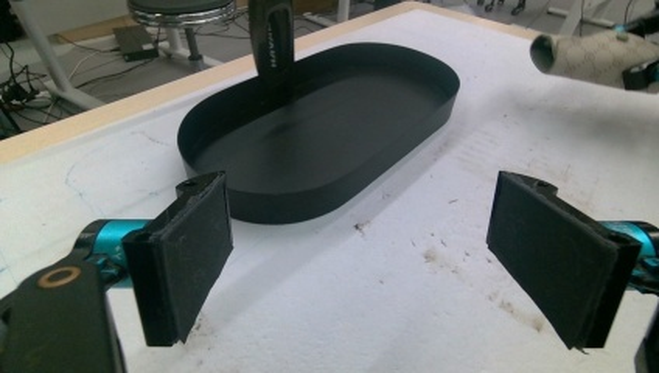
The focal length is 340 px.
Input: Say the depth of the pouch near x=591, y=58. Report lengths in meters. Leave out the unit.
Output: 0.31
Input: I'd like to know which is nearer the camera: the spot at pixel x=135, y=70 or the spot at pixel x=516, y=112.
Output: spot at pixel x=516, y=112
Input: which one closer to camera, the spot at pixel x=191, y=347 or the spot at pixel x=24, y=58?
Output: spot at pixel x=191, y=347
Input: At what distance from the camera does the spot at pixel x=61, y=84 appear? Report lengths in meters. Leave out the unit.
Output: 1.42
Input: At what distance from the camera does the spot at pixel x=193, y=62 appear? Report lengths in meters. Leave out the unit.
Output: 1.20
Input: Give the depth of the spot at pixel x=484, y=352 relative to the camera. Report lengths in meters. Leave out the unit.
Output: 0.18
